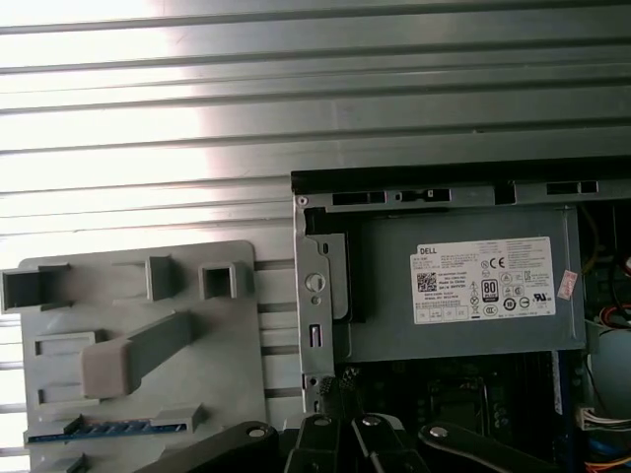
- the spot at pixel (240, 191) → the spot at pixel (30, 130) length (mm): 211
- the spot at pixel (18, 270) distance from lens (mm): 323
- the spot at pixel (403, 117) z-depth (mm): 371
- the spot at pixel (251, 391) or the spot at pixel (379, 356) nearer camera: spot at pixel (379, 356)
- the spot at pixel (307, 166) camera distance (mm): 369
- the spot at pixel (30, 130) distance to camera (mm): 370
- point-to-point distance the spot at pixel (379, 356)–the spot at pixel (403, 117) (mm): 247
